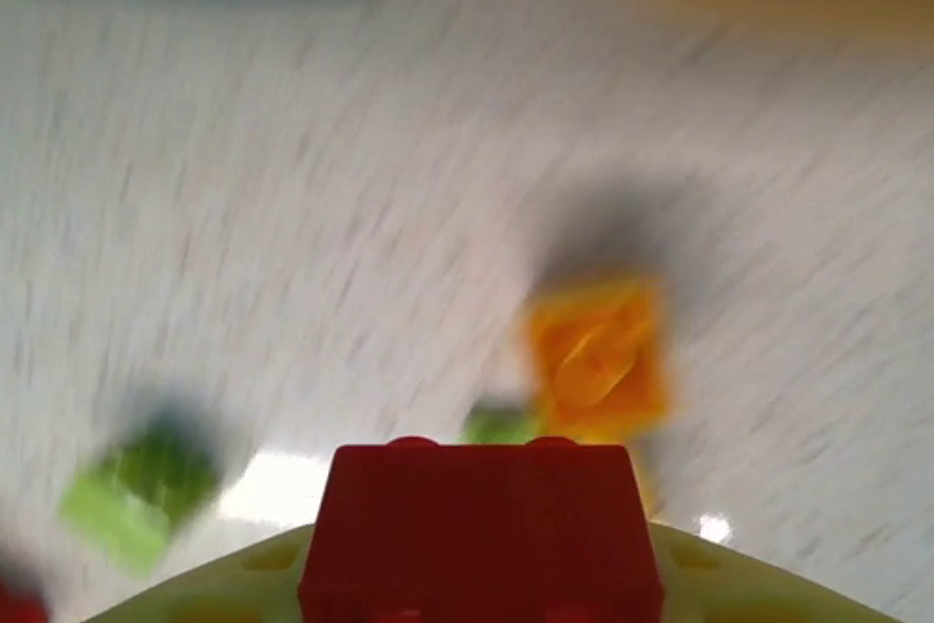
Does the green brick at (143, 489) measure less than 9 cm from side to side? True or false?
True.
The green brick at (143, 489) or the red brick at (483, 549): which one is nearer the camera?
Going with the red brick.
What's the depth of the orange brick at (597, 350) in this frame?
I'd say 17.0 cm.
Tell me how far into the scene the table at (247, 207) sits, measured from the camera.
21.9 cm.
